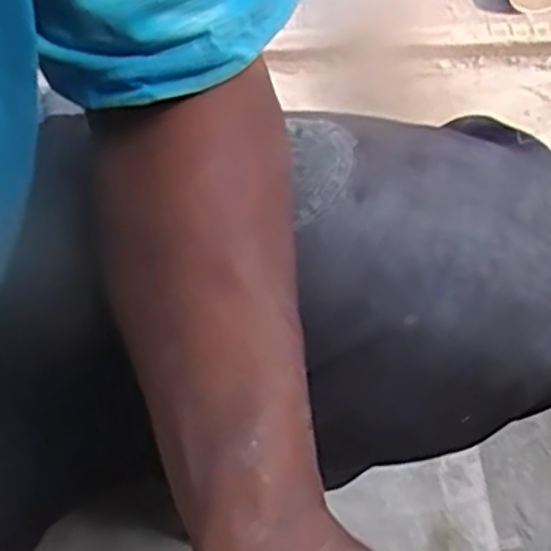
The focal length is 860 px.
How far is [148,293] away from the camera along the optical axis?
0.318 meters

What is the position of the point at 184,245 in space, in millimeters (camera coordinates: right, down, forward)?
(-31, -11, 311)

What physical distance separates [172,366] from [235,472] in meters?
0.053

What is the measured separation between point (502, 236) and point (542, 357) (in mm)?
51

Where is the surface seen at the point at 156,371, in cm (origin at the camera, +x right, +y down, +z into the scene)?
(-3.9, 3.2, 30.3)

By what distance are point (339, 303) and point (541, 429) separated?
1.416 ft

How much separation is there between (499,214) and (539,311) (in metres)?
0.044

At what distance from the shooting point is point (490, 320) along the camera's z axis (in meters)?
0.332

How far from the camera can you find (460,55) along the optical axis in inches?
39.38

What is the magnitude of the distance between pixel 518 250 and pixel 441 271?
3.3 cm

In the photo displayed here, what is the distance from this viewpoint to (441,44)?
1.017 m

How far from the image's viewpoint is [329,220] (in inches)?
14.17

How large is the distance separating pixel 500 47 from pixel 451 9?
3.61 inches

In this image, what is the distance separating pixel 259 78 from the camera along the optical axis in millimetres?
349

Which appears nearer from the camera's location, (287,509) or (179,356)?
(287,509)

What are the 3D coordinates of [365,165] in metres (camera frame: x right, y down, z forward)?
(0.039, -0.048, 0.367)

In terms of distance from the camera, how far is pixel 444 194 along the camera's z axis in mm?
352

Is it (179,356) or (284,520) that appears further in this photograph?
(179,356)

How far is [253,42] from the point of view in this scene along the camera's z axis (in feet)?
1.075

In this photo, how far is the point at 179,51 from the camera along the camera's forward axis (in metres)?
0.315
